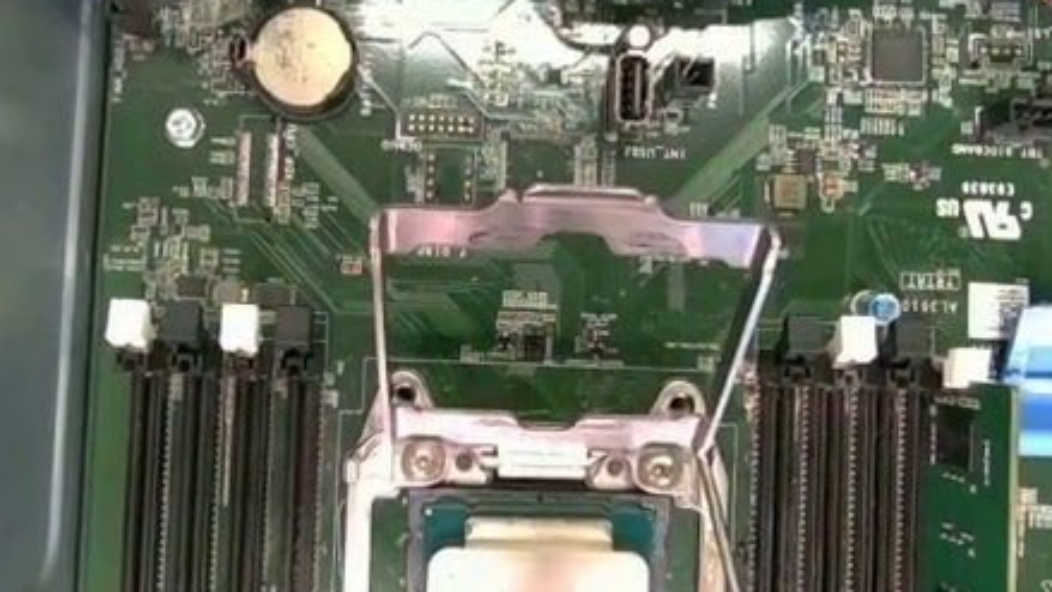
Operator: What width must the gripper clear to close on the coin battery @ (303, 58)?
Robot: About 2.1 cm
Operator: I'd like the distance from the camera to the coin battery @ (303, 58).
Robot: About 18.7 cm
